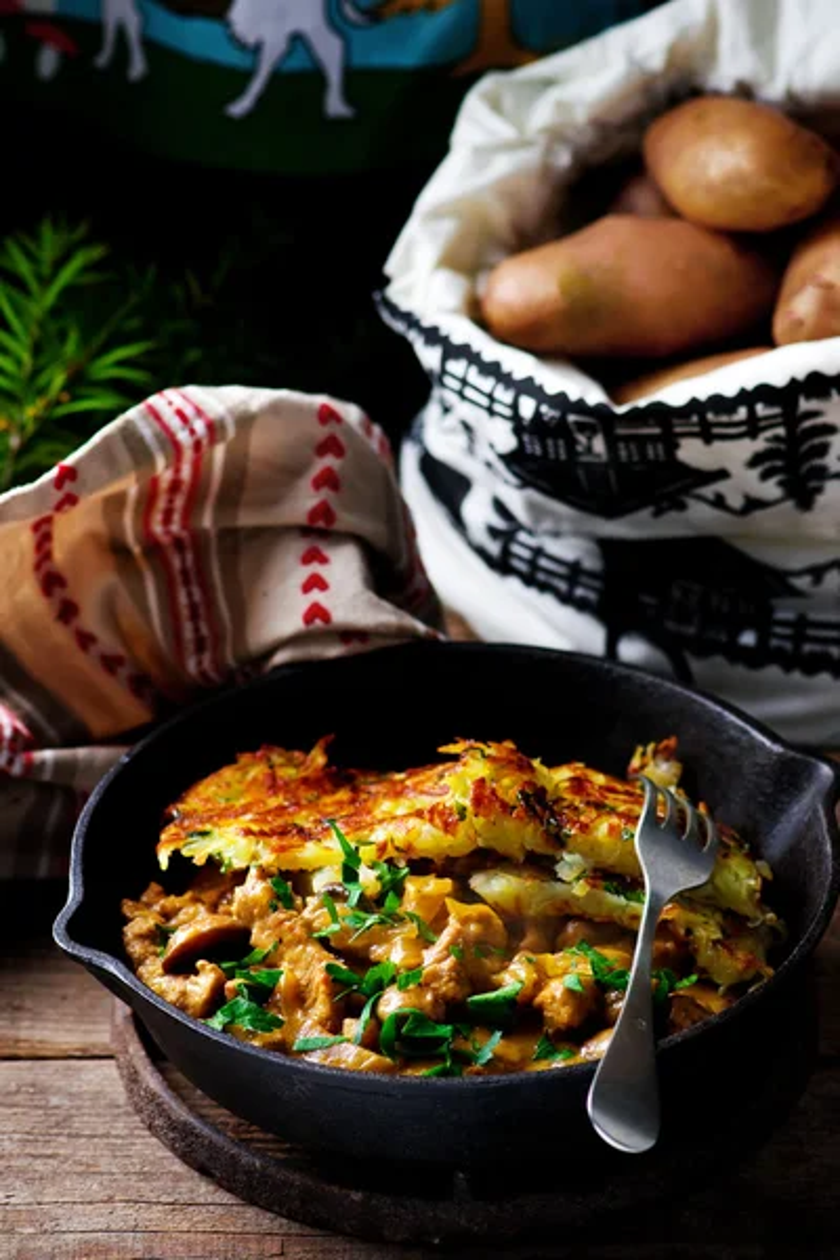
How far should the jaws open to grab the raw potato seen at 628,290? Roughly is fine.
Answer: Around 0.05 m across.
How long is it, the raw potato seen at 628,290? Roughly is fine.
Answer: I'd guess 0.11 m.
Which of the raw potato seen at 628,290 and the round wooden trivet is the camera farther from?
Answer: The raw potato.
